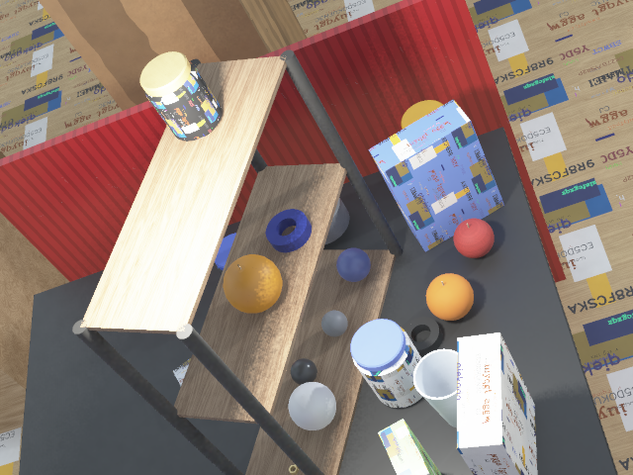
From the box at (494, 410), how far is the ball at (304, 371)?
0.42 metres

I want to know how far the surface at (124, 426) is from the camera.
1.78 metres

The box at (494, 410) or the cup at (439, 382): which one is nearer the camera?
the box

Find the real distance, not the image one, between the cup at (439, 382) and the surface at (233, 129).
0.48 metres

Is the surface at (474, 460) nearer to the point the photo was taken from than the ball at (304, 371)? Yes or no?
yes

Checking: how far is the surface at (505, 465) from my camera right now?
1.32 metres

Report the depth value at the surface at (233, 129).
1.38 metres

6 metres — is the surface at (13, 61) closer than that to the camera? Yes or no?
yes

